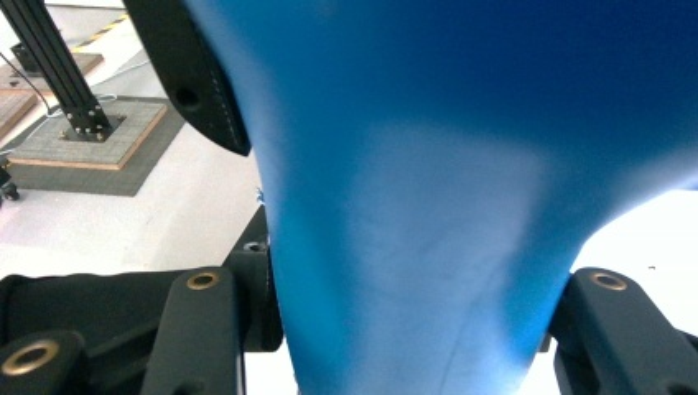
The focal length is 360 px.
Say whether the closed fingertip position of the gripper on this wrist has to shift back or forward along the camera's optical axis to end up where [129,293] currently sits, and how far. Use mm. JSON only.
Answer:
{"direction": "forward", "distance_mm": 218}

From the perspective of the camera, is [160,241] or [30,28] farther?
[30,28]

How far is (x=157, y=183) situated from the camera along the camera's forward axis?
1209 mm

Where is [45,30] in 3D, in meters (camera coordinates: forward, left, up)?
(1.133, 0.965, 0.530)

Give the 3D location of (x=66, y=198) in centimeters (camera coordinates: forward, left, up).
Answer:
(115.6, 91.8, -0.5)

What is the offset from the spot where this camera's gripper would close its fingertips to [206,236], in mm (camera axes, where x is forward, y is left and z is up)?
(936, 425, -109)

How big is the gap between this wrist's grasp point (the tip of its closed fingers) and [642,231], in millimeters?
254

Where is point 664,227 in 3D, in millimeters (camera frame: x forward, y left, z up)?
(261, -233, -23)

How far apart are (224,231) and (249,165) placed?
0.31 m

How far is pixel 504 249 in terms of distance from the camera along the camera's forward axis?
0.178ft

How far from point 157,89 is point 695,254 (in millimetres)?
1888

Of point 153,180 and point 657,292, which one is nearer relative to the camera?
point 657,292

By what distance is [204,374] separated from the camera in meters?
0.05

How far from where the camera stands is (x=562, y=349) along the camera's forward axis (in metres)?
0.07

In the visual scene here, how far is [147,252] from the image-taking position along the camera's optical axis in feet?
3.30

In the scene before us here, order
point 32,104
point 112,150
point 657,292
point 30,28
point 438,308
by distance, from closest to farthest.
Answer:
point 438,308 → point 657,292 → point 30,28 → point 112,150 → point 32,104

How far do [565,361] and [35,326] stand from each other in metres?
0.38

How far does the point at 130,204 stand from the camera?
1.14 m

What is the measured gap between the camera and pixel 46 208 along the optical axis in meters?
1.12

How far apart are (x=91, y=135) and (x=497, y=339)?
65.49 inches

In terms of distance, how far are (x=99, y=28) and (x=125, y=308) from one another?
2552 millimetres

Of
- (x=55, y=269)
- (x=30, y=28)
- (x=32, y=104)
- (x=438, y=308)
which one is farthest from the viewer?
(x=32, y=104)

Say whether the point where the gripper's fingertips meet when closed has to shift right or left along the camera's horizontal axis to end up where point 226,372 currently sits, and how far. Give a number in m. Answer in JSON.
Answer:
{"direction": "left", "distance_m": 0.027}

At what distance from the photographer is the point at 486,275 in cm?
5.7

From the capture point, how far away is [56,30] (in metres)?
1.17

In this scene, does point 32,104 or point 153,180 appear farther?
point 32,104

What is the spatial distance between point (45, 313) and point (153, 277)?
8.5cm
